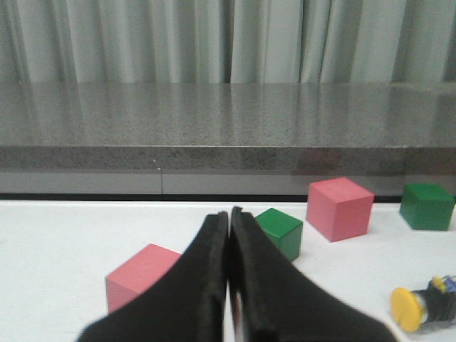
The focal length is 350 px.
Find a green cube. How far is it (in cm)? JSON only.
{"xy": [282, 228], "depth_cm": 40.5}
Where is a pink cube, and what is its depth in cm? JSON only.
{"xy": [339, 206], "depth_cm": 44.6}
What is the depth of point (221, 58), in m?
1.13
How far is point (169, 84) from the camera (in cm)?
112.4
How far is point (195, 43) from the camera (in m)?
1.15
